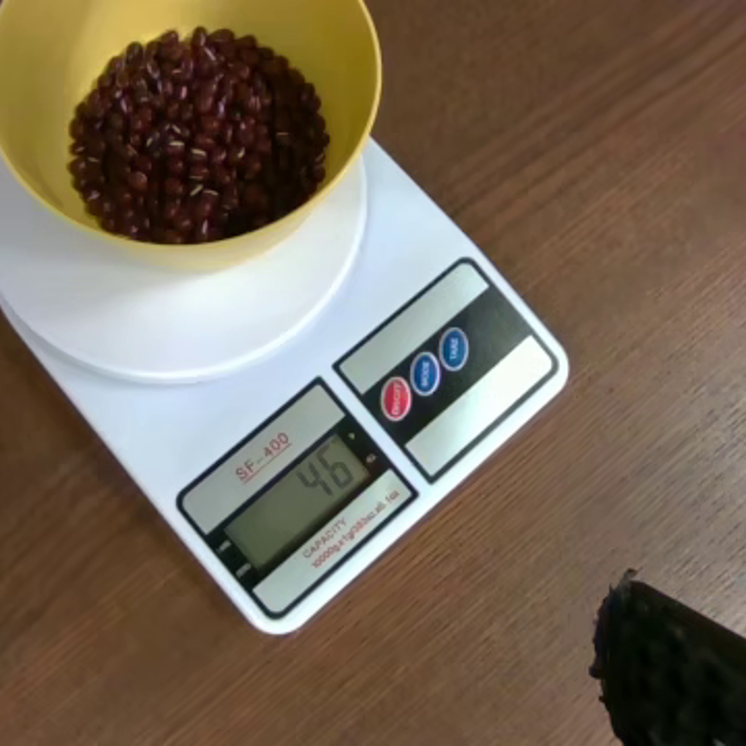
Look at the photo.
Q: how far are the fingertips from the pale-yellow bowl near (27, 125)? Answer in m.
0.188
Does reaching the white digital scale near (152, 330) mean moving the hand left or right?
left
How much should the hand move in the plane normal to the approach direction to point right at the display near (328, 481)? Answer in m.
right 0.011, then down 0.067
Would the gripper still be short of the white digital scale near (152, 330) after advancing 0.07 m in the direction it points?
yep
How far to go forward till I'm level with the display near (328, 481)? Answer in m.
0.127
